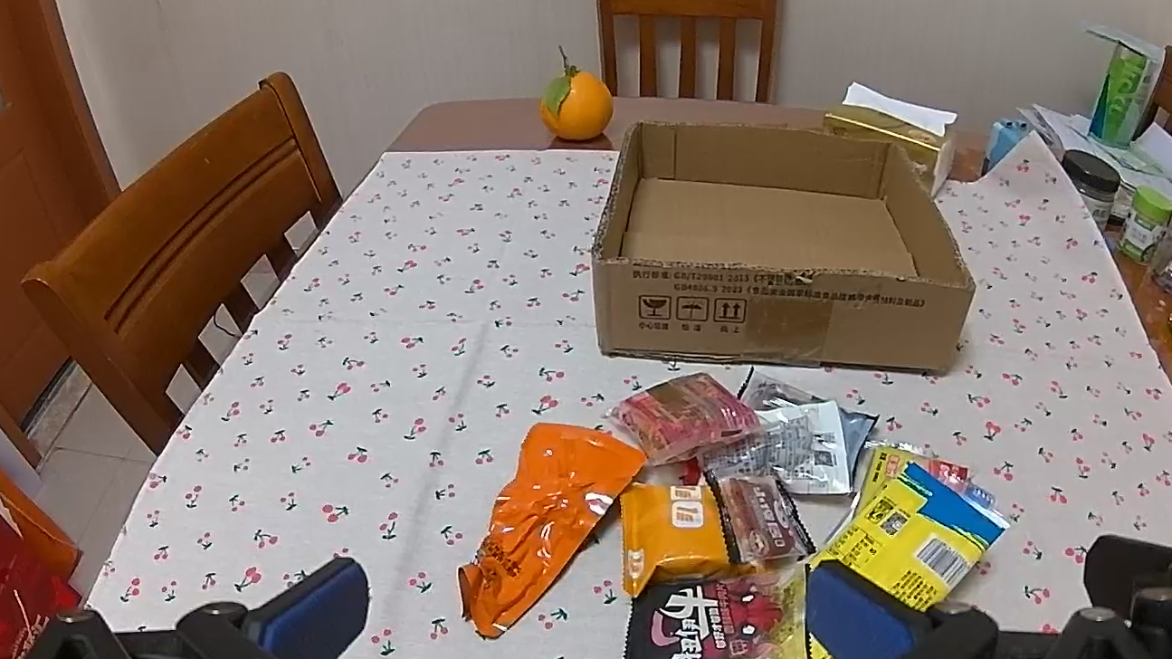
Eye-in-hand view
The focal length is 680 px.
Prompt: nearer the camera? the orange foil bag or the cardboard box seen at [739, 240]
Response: orange foil bag

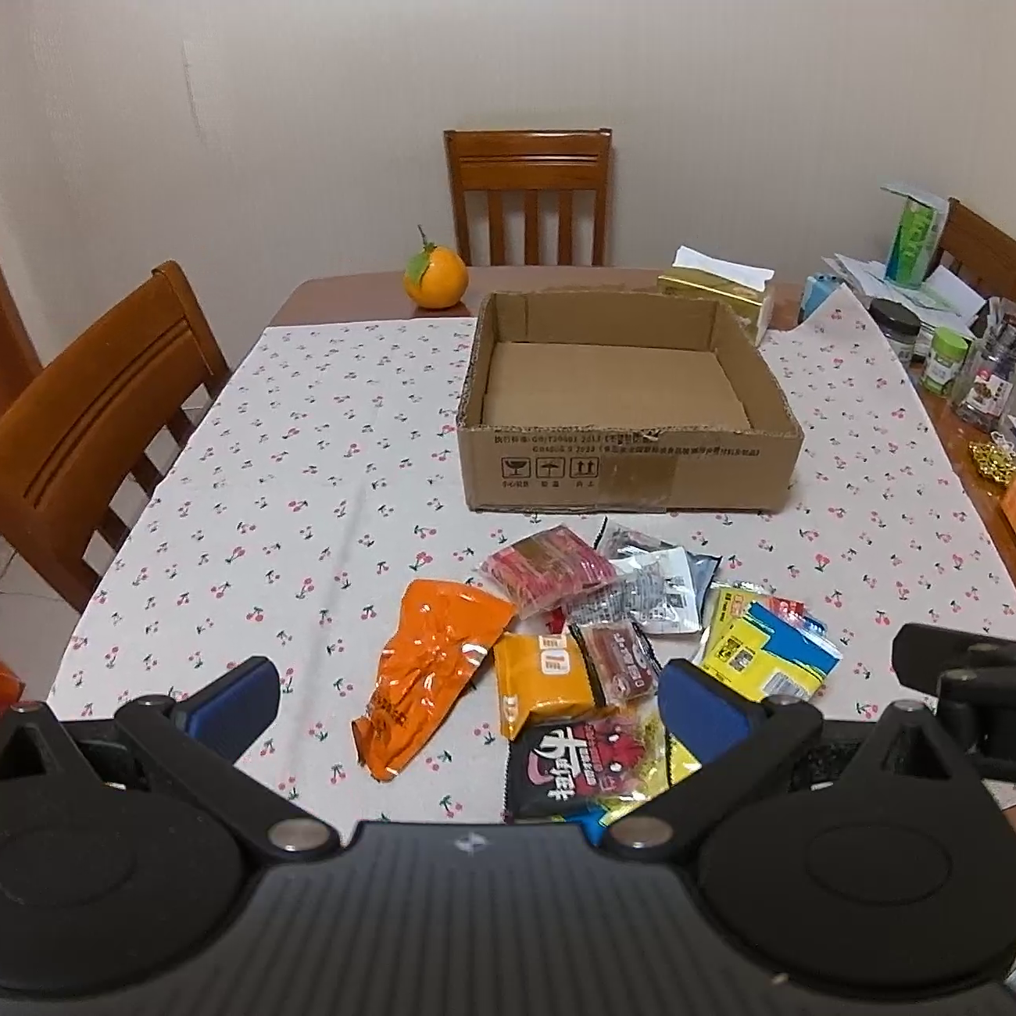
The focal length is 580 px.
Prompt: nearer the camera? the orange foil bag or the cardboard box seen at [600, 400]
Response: orange foil bag

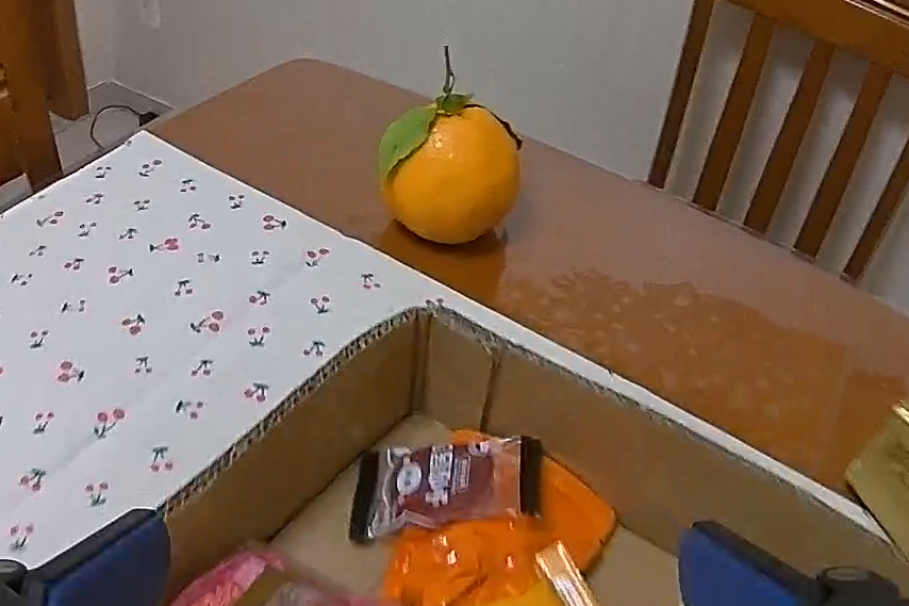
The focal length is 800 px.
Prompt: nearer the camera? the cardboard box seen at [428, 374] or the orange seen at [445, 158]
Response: cardboard box

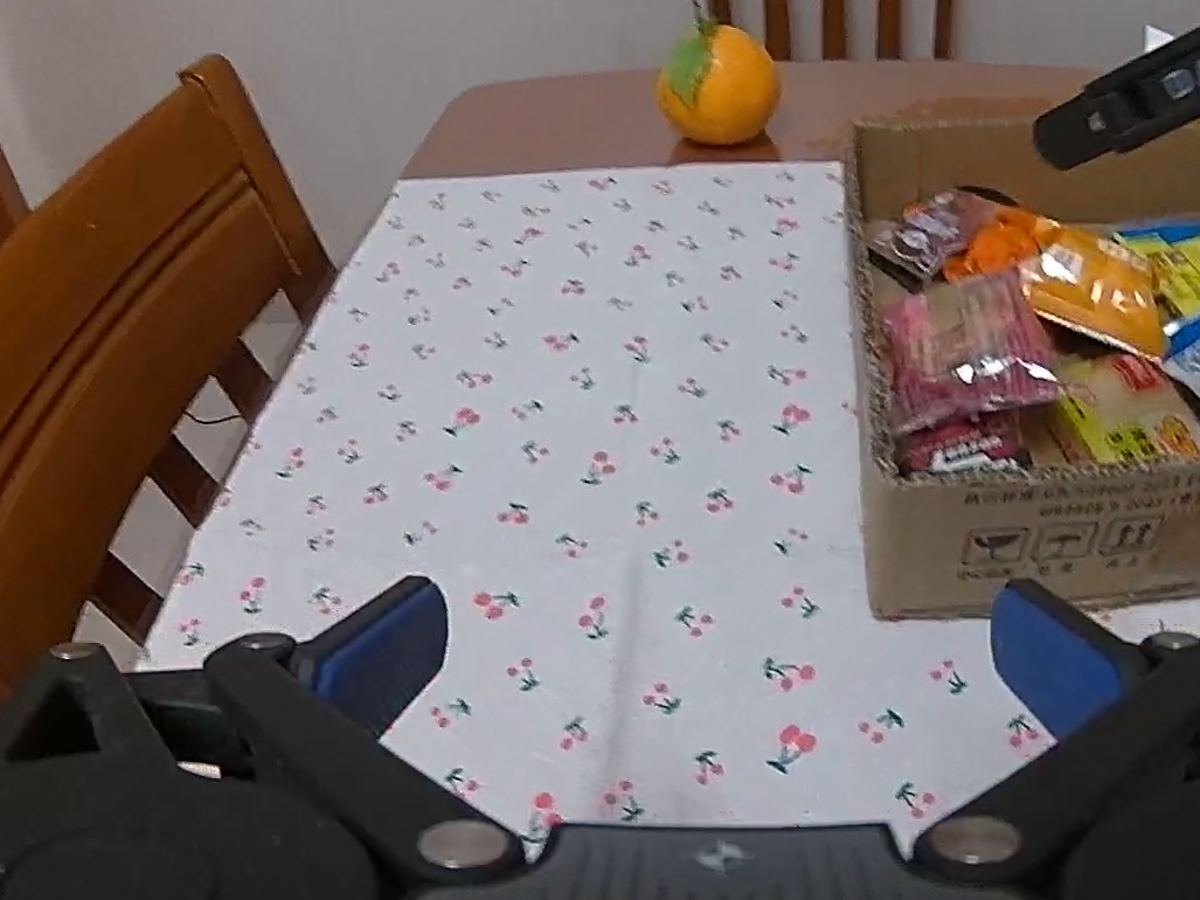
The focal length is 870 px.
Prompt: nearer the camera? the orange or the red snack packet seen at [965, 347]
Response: red snack packet

